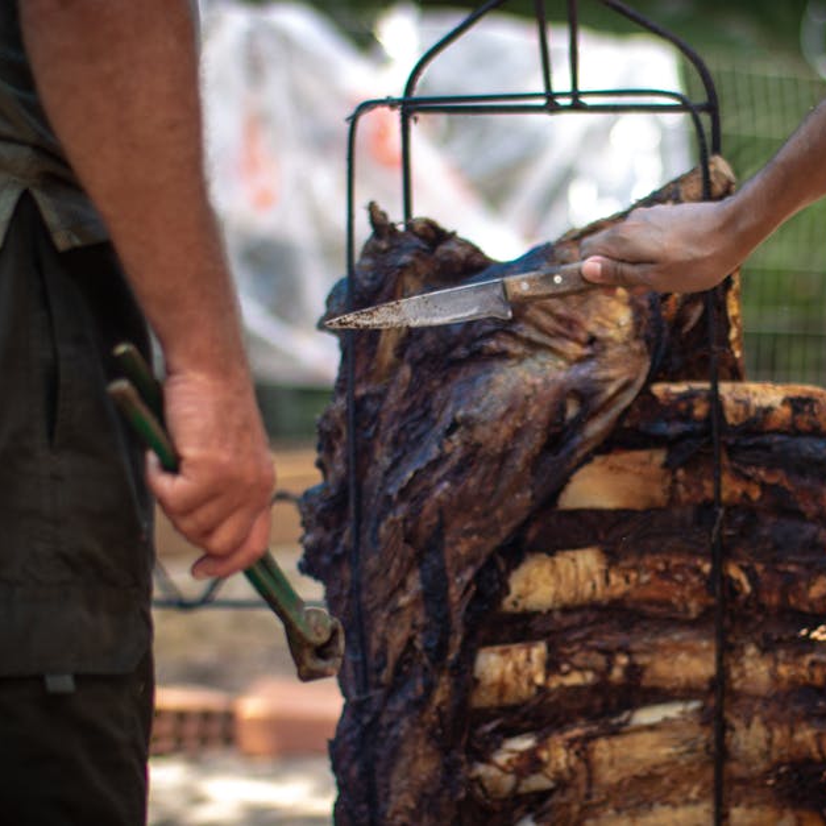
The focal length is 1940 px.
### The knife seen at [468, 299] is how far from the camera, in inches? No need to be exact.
67 inches.

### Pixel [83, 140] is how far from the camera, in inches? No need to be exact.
52 inches.

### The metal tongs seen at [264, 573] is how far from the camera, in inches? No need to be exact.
55 inches.

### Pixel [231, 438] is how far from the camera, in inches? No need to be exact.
53 inches.

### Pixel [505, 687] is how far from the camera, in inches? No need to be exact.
68 inches.

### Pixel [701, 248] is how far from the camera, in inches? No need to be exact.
64 inches.

